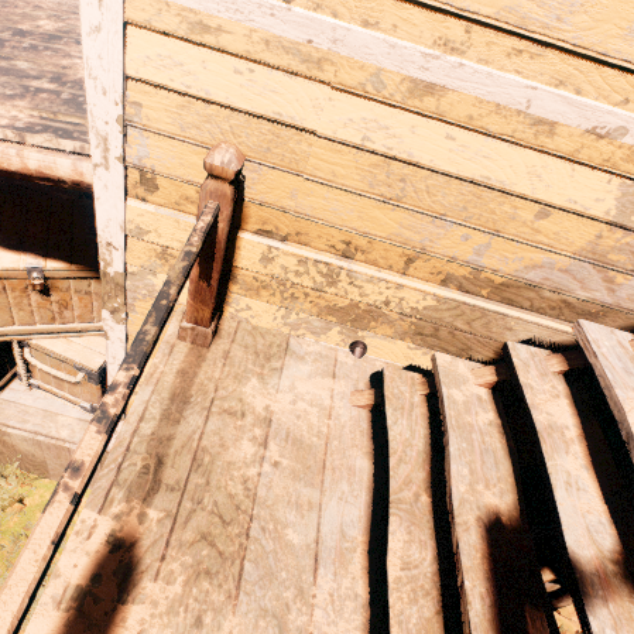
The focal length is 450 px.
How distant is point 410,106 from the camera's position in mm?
1921

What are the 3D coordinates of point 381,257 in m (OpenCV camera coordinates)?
(0.34, -0.32, 2.48)

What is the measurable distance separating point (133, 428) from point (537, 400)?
6.14ft

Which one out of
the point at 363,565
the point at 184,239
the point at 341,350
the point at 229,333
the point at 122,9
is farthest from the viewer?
the point at 341,350

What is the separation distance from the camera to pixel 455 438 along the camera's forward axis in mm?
2108

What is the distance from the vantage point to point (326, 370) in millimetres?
2748

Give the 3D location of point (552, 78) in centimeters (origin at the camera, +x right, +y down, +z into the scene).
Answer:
(90, -92, 183)

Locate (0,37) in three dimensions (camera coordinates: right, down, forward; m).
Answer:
(-2.30, -2.03, 3.08)

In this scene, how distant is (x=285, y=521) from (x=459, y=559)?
741 millimetres

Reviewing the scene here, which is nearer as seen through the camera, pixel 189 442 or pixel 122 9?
pixel 122 9

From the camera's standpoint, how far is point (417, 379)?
2559mm

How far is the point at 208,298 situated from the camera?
2.35 m

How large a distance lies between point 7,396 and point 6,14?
3489mm

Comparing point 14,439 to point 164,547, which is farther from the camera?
point 14,439

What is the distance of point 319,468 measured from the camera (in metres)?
2.29

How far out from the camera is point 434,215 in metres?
2.26

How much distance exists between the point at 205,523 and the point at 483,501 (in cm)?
118

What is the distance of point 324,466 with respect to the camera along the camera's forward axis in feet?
7.55

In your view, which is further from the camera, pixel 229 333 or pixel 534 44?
pixel 229 333

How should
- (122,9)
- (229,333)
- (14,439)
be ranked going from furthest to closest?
(14,439)
(229,333)
(122,9)

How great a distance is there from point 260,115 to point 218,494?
67.8 inches

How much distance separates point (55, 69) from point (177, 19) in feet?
5.26

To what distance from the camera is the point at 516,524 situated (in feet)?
6.24
